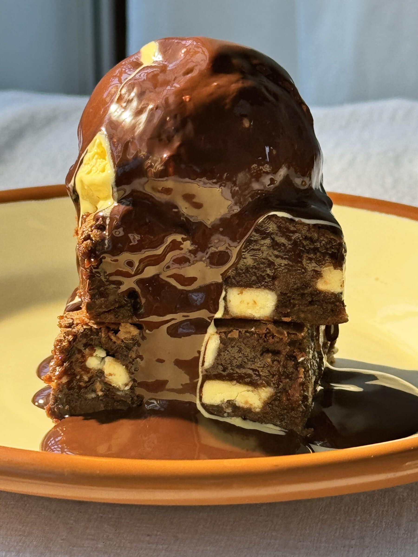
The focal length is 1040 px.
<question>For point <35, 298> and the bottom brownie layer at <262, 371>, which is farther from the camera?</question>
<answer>Point <35, 298>.</answer>
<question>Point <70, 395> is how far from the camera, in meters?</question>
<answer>Approximately 0.267 meters.</answer>
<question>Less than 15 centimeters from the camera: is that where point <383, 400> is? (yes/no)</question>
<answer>No.</answer>
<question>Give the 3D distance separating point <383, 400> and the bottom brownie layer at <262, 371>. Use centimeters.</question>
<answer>Approximately 3.4 centimeters.</answer>
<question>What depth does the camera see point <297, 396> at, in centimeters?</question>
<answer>Approximately 26.1 centimeters.</answer>
